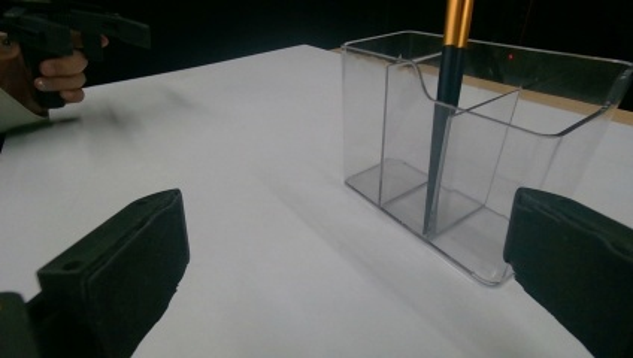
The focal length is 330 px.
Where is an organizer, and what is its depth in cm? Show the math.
Pixel: (541, 96)
Endpoints: (345, 143), (581, 177)
Span in pixels = √((581 - 345)² + (177 - 143)²) = 238 px
Physical span ≈ 13.2 cm
Distance = focal length × physical span / span in pixels = 330 × 13.2 / 238 = 18.3 cm
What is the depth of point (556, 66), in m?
0.156
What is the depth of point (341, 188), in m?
0.250
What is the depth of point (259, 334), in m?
0.154
